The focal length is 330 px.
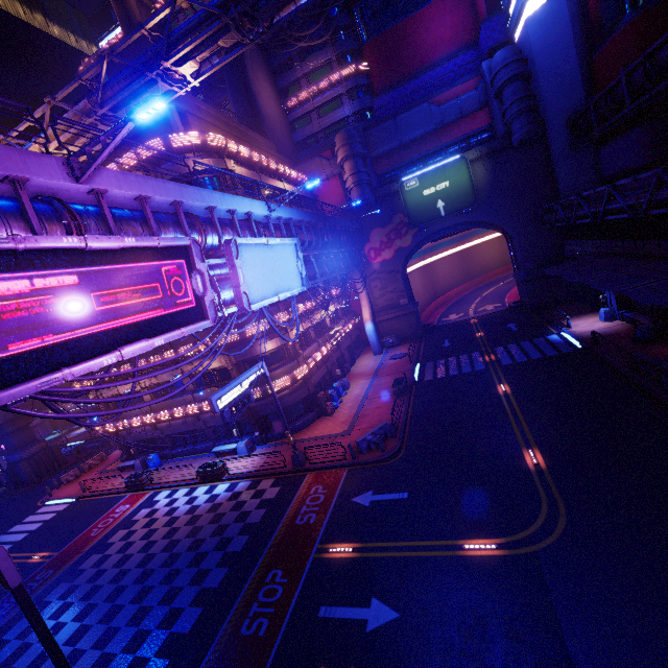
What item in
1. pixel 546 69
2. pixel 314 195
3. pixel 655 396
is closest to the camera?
pixel 655 396

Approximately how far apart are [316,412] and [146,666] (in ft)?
58.1

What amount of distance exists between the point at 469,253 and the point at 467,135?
3221 cm

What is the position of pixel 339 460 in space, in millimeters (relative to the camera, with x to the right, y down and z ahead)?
(355, 7837, 20641)

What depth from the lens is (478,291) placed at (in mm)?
60000

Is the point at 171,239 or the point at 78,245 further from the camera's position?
the point at 171,239

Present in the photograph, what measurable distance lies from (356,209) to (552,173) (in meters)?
20.5

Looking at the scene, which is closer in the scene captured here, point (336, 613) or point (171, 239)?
point (171, 239)

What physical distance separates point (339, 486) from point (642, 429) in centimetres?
1467

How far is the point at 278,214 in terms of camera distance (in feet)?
63.5

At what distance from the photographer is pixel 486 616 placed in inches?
394

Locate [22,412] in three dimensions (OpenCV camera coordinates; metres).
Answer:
(-6.99, 1.77, 7.50)

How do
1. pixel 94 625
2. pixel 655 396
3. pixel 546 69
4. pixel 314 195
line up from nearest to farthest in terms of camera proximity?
pixel 94 625
pixel 655 396
pixel 546 69
pixel 314 195

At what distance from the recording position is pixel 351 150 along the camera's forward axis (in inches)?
1431

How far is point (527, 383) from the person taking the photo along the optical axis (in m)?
22.6

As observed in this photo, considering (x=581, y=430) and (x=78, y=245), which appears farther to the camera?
(x=581, y=430)

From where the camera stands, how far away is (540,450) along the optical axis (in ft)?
52.6

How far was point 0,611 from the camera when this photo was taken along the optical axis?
17828 mm

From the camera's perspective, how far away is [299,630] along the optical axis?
11.5 metres

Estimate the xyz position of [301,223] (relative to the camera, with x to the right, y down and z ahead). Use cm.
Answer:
(-228, -764, 2317)

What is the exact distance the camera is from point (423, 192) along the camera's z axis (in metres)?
37.8

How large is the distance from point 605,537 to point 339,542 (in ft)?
32.1

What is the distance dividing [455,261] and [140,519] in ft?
203
